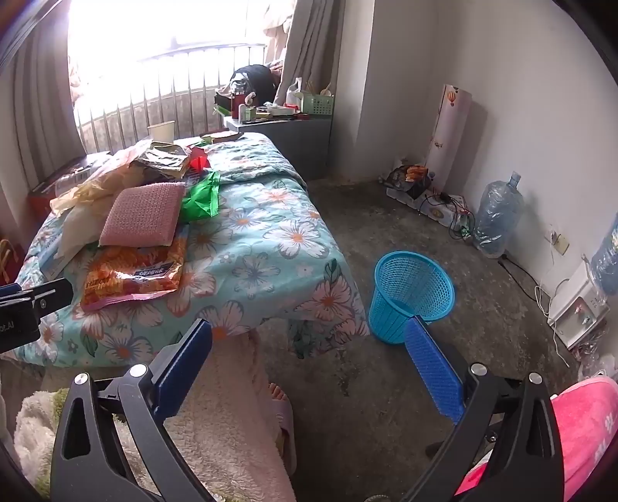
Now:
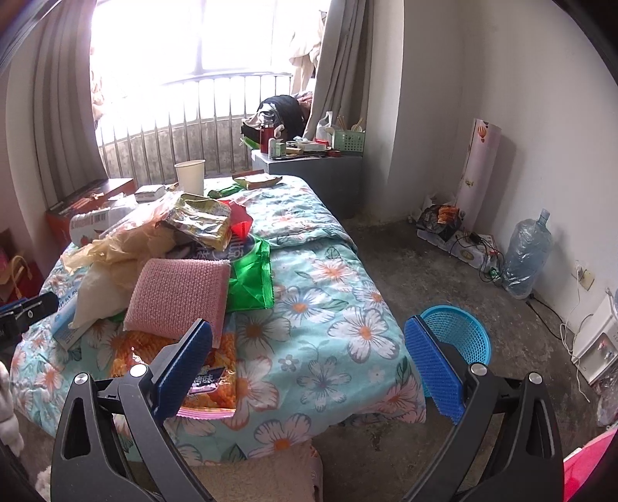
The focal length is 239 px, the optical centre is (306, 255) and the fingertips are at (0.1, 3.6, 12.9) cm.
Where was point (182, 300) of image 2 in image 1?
[145, 211]
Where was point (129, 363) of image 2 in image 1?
[101, 274]
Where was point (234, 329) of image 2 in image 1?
[186, 237]
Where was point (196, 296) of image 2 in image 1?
[156, 207]
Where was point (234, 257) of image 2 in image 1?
[191, 185]
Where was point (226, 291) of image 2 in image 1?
[180, 204]
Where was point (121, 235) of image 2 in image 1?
[100, 177]
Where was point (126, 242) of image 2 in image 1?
[105, 182]
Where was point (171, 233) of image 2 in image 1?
[141, 170]
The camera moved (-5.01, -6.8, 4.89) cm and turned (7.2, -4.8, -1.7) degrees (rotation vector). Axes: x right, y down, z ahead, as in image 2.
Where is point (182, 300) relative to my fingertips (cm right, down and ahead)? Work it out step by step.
In image 1: (145, 211)
Lens distortion: too large to triangulate
Depth ≈ 19.8 cm
Right of the camera ≈ -11.5 cm
Down from the camera ≈ 4.2 cm
From the fingertips = (right, down, depth) − fingertips = (-11.5, 4.2, 19.8) − (0.1, 3.6, 12.9) = (-11.6, 0.6, 6.9) cm
Between the fingers? no
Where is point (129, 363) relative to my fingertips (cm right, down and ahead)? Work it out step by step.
In image 1: (101, 274)
Lens distortion: too large to triangulate
Depth ≈ 16.5 cm
Right of the camera ≈ -17.1 cm
Down from the camera ≈ 10.4 cm
From the fingertips = (right, down, depth) − fingertips = (-17.1, 10.4, 16.5) − (0.1, 3.6, 12.9) = (-17.2, 6.8, 3.6) cm
Between the fingers? no
